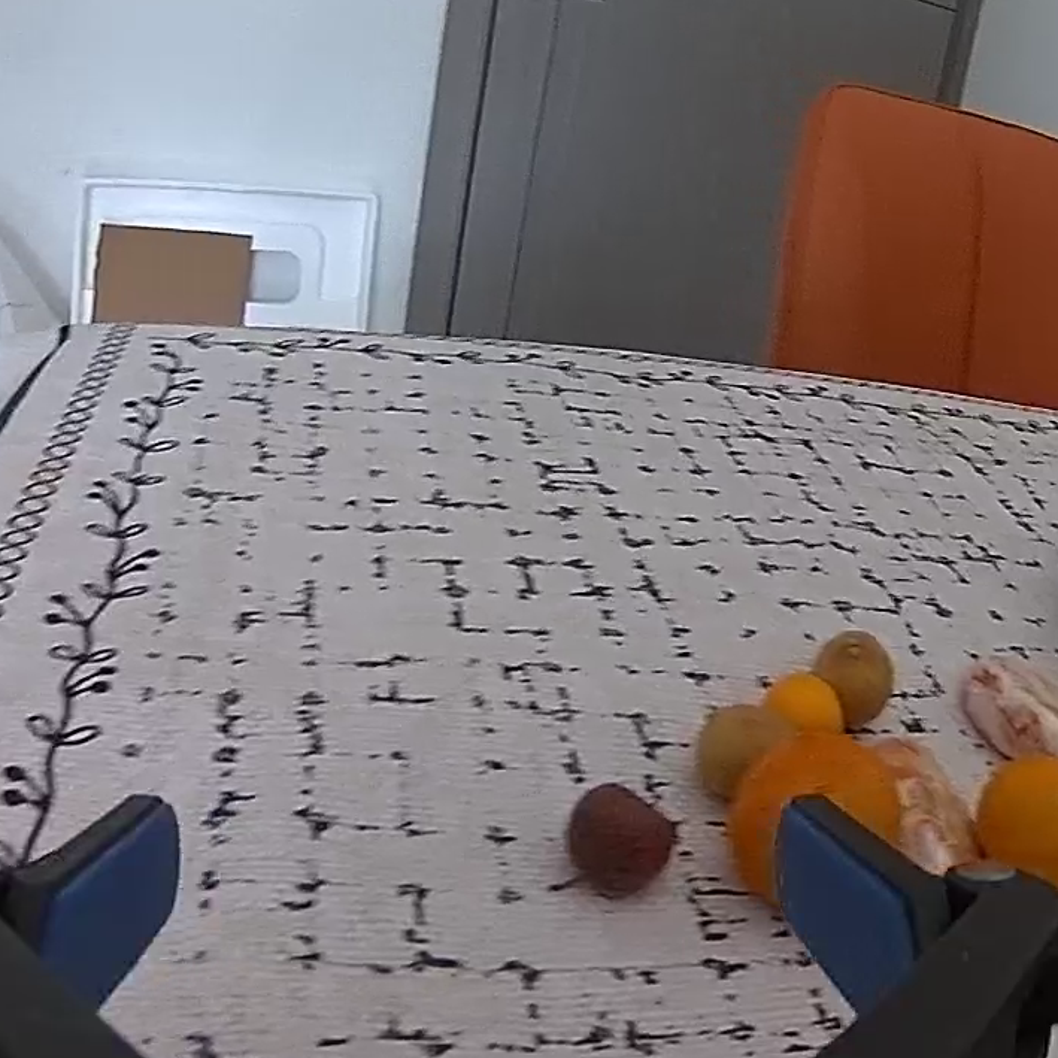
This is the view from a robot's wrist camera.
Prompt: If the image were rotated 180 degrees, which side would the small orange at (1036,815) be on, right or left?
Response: left

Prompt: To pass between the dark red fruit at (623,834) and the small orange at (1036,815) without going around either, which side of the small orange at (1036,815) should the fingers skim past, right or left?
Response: left

